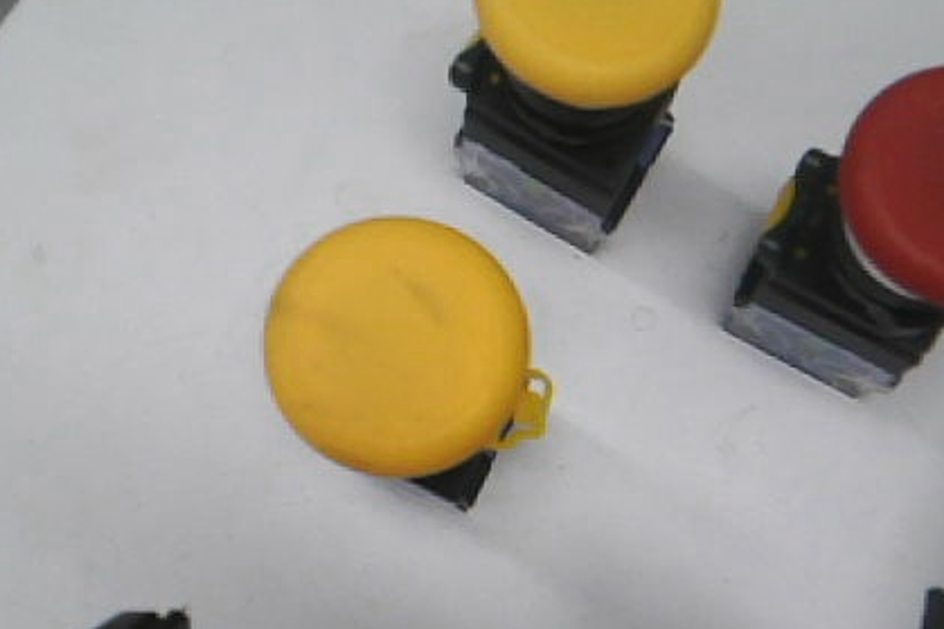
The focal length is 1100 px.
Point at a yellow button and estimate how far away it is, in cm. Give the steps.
Location: (600, 19)
Endpoints: (481, 21), (715, 21)
Span in pixels = 715 - 481 = 234 px
Physical span ≈ 3.6 cm
Depth = focal length × physical span / span in pixels = 1100 × 3.6 / 234 = 16.9 cm
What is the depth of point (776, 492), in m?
0.23
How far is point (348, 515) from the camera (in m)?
0.23
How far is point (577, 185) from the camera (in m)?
0.21
